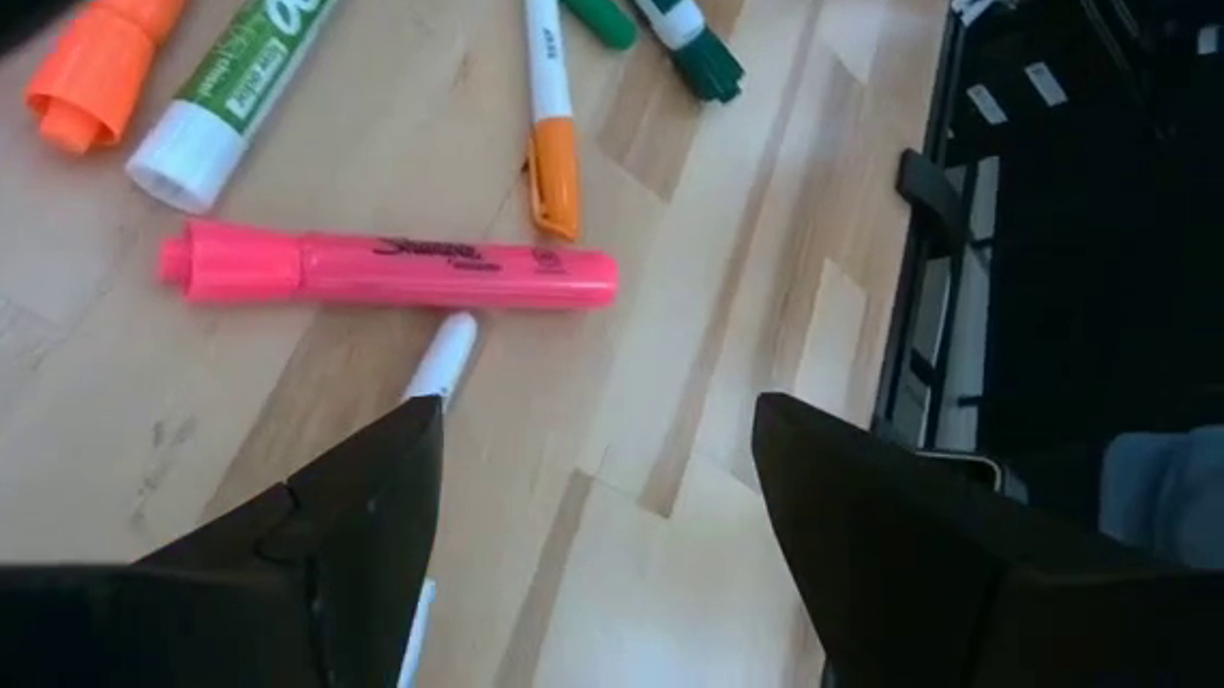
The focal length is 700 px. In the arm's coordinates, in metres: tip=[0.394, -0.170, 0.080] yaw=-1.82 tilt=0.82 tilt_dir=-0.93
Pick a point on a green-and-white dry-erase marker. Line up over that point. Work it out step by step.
Green-and-white dry-erase marker: pixel (260, 52)
Going straight down, the gripper lands at: (397, 453)
Gap right in the picture ≈ -0.047 m
Gap up in the picture ≈ 0.087 m
Picture right, in the arm's axes = (cos(yaw), sin(yaw)) = (cos(-1.82), sin(-1.82)) = (-0.247, -0.969)
Picture up, in the arm's axes = (-sin(yaw), cos(yaw)) = (0.969, -0.247)
Move = gap right * picture right + gap up * picture up = -0.047 * (-0.247, -0.969) + 0.087 * (0.969, -0.247) = (0.096, 0.024) m
Goal = tip + move = (0.394, -0.170) + (0.096, 0.024) = (0.490, -0.146) m
Length of the move = sqrt(0.096^2 + 0.024^2) = 0.099 m
Lined up already (within 0.02 m)? 0.099 >= 0.02, so no
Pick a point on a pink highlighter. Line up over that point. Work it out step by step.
Pink highlighter: pixel (389, 268)
Going straight down, the gripper lands at: (397, 453)
Gap right in the picture ≈ -0.011 m
Gap up in the picture ≈ 0.044 m
Picture right, in the arm's axes = (cos(yaw), sin(yaw)) = (cos(-1.82), sin(-1.82)) = (-0.247, -0.969)
Picture up, in the arm's axes = (-sin(yaw), cos(yaw)) = (0.969, -0.247)
Move = gap right * picture right + gap up * picture up = -0.011 * (-0.247, -0.969) + 0.044 * (0.969, -0.247) = (0.045, 0.000) m
Goal = tip + move = (0.394, -0.170) + (0.045, 0.000) = (0.439, -0.170) m
Length of the move = sqrt(0.045^2 + 0.000^2) = 0.045 m
Lined up already (within 0.02 m)? 0.045 >= 0.02, so no
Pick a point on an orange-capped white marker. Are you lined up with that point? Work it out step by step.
Orange-capped white marker: pixel (549, 112)
Going straight down, the gripper lands at: (397, 453)
Gap right in the picture ≈ 0.039 m
Gap up in the picture ≈ 0.103 m
Picture right, in the arm's axes = (cos(yaw), sin(yaw)) = (cos(-1.82), sin(-1.82)) = (-0.247, -0.969)
Picture up, in the arm's axes = (-sin(yaw), cos(yaw)) = (0.969, -0.247)
Move = gap right * picture right + gap up * picture up = 0.039 * (-0.247, -0.969) + 0.103 * (0.969, -0.247) = (0.090, -0.063) m
Goal = tip + move = (0.394, -0.170) + (0.090, -0.063) = (0.484, -0.233) m
Length of the move = sqrt(0.090^2 + (-0.063)^2) = 0.110 m
Lined up (within 0.02 m)? 0.110 >= 0.02, so no
